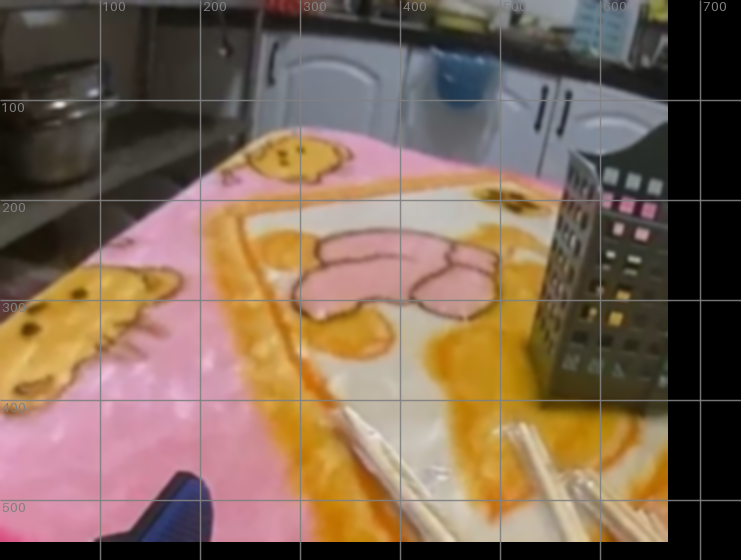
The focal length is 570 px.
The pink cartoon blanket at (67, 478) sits 202 millimetres from the camera.
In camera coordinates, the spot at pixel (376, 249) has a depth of 436 millimetres.
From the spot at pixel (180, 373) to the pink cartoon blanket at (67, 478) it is 86 millimetres.
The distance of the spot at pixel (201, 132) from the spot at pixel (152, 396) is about 1240 millimetres.
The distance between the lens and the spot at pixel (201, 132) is 1399 millimetres.
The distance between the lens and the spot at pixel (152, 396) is 257 millimetres.
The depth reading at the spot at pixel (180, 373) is 275 millimetres.
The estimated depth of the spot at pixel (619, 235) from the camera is 237 millimetres.
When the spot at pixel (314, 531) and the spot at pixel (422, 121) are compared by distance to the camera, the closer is the spot at pixel (314, 531).
